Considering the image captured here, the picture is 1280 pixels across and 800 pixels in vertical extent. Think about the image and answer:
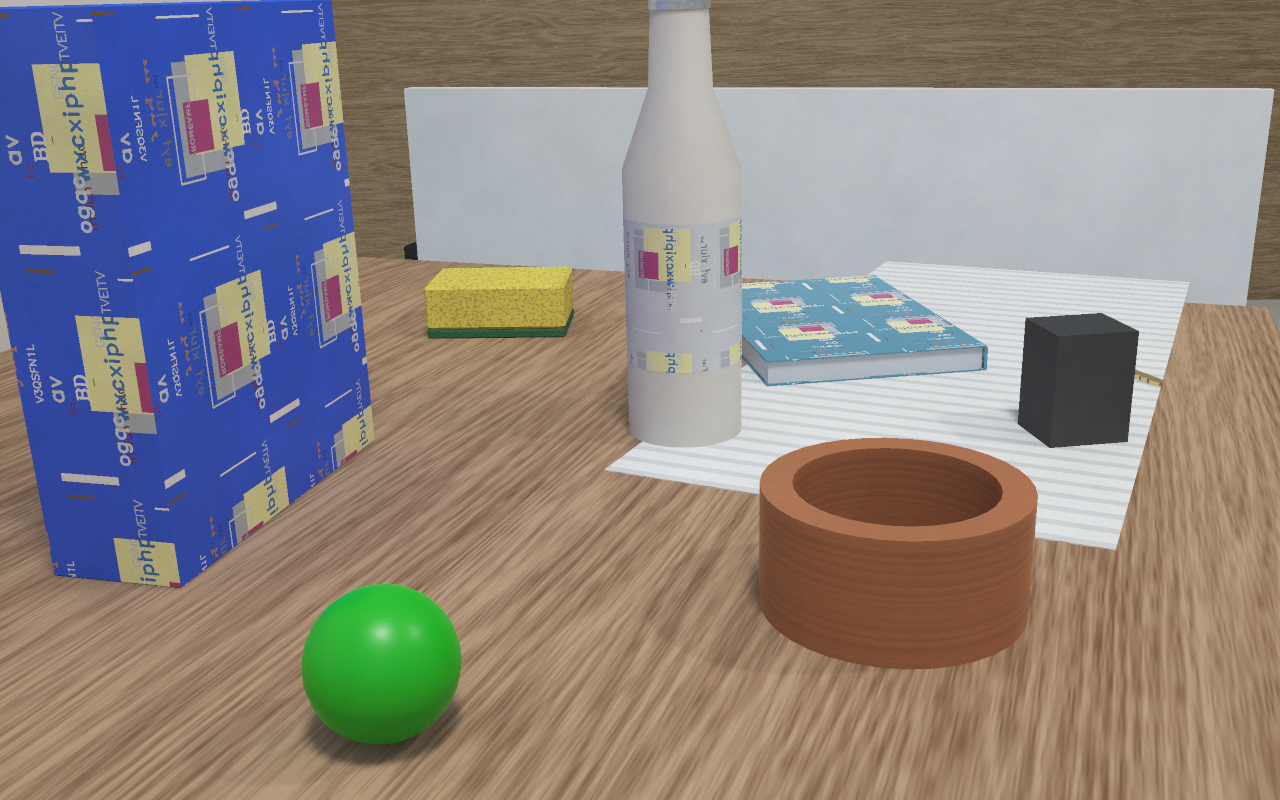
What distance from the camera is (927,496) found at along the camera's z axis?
19.46 inches

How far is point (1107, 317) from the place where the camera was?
635 millimetres

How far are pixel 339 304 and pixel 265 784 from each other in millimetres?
293

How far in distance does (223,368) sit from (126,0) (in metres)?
0.541

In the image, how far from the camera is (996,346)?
31.38 inches

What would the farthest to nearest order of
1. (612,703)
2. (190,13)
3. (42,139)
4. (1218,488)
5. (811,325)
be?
1. (811,325)
2. (1218,488)
3. (190,13)
4. (42,139)
5. (612,703)

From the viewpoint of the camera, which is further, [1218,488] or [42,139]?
[1218,488]

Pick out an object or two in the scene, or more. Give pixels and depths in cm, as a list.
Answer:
- box (177,274): 48.4 cm
- block (1077,379): 61.2 cm

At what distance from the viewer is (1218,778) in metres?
0.363

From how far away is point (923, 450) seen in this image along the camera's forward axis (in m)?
0.490

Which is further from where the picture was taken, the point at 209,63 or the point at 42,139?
the point at 209,63

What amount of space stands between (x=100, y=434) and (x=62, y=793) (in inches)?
6.22

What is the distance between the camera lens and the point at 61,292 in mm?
467

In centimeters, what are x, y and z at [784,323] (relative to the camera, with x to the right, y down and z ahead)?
(9.4, -5.0, 80.4)

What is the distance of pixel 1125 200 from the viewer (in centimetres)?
111.6

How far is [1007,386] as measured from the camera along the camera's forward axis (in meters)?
0.718

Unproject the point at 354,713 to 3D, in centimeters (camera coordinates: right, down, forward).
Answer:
(-8.5, 9.3, 36.8)

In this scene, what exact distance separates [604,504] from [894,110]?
2.364ft
